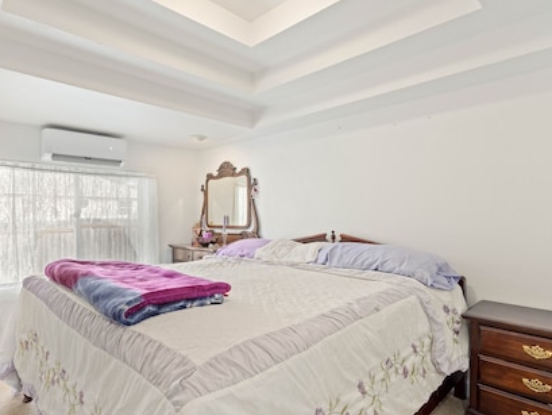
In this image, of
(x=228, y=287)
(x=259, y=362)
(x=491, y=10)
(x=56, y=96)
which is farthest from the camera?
(x=56, y=96)

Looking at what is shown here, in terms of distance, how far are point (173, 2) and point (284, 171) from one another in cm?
205

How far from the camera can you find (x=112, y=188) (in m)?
3.91

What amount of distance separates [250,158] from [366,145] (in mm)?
1460

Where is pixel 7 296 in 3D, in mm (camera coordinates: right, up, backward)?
(-2521, -834, -3117)

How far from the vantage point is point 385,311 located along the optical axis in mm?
1752

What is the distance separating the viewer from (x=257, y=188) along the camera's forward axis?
4.02 meters

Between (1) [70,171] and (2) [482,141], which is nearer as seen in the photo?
(2) [482,141]

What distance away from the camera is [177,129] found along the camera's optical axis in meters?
3.54

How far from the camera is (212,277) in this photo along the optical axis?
7.66 feet

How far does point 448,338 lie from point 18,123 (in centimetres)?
396

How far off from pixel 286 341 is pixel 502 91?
7.54 ft

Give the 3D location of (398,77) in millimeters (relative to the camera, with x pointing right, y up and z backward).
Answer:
(869, 929, -2631)

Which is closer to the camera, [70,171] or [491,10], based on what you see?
[491,10]

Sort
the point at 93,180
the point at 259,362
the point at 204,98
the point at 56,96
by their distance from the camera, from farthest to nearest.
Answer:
the point at 93,180
the point at 204,98
the point at 56,96
the point at 259,362

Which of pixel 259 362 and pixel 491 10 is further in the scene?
pixel 491 10

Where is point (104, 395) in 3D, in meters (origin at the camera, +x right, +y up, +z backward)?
(-0.60, -0.66, -1.18)

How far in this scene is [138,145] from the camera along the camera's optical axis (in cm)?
412

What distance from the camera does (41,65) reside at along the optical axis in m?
2.14

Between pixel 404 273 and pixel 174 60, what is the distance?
209cm

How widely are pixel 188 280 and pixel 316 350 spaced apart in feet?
2.41

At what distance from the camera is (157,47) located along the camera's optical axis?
2.29 meters

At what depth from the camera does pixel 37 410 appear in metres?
1.84
